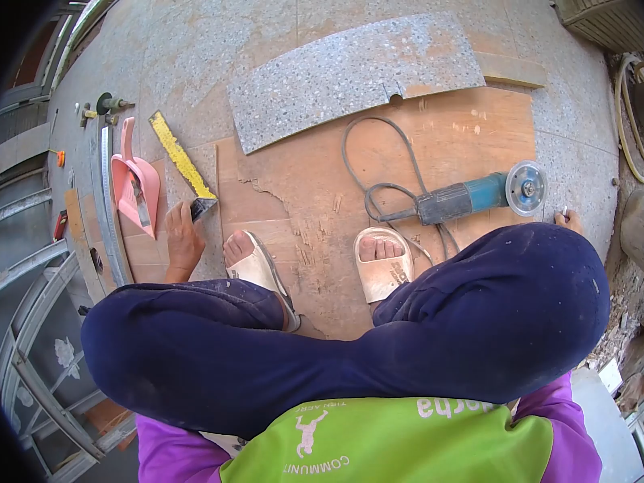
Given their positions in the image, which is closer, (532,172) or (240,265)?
(532,172)

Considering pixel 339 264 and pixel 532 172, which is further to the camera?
pixel 339 264

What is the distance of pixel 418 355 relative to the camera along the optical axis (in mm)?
216

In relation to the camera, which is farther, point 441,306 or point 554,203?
point 554,203

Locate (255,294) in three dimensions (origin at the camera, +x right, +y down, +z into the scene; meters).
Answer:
(-0.136, 0.105, 0.480)

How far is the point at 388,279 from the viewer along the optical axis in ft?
1.55

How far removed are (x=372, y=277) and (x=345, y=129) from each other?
0.29m

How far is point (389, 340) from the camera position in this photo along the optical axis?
290 mm

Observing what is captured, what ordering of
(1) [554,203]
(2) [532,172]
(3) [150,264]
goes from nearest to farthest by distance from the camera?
(2) [532,172], (1) [554,203], (3) [150,264]

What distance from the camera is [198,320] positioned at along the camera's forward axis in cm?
25.0

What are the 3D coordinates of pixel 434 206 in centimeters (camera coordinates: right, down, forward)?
(19.5, -6.4, 39.9)

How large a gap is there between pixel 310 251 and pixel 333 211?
0.11 m

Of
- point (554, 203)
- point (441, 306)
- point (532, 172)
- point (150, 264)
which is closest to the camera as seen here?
point (441, 306)

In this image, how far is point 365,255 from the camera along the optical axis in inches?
19.24

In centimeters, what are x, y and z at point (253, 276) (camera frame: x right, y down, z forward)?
(-15.0, 7.5, 52.6)

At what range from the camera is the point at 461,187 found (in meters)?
0.39

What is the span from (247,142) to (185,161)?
0.16m

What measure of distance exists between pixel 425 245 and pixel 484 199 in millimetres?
164

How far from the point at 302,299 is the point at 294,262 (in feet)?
0.30

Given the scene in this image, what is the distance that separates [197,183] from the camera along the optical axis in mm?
501

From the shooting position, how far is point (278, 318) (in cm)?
51.4

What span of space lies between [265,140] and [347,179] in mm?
188

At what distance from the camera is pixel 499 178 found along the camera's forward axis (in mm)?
355
